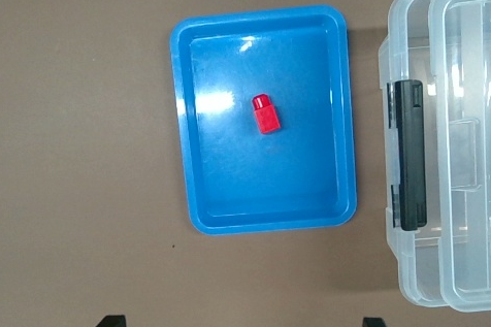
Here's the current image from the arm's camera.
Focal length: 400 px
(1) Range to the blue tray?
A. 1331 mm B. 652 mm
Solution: B
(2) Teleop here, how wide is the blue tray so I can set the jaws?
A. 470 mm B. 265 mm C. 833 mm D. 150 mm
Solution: B
